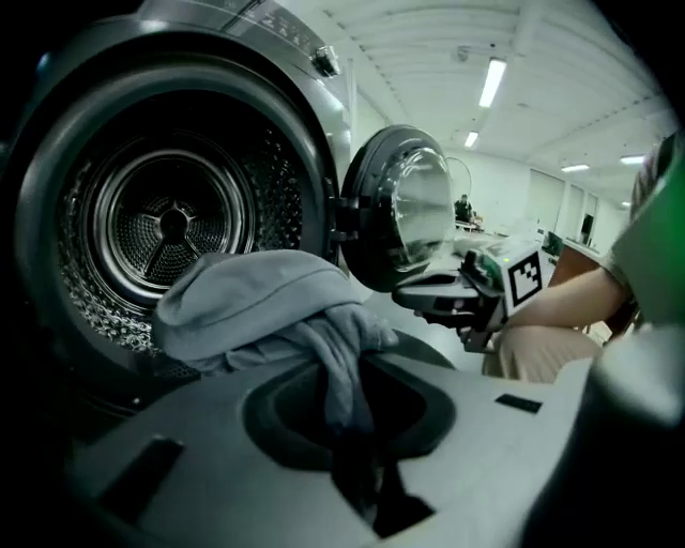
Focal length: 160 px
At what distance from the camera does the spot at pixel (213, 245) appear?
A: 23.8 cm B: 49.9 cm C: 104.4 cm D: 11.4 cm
B

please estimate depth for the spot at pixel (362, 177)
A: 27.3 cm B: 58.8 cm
A

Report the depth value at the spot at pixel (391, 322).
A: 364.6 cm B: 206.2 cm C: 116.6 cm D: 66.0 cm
D

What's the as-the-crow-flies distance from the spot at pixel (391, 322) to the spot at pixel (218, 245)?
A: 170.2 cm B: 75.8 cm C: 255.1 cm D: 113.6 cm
B

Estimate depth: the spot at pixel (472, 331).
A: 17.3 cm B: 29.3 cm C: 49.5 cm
A

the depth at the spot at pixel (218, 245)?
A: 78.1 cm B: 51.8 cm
B

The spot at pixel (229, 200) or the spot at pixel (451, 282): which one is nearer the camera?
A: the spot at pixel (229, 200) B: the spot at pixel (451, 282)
B

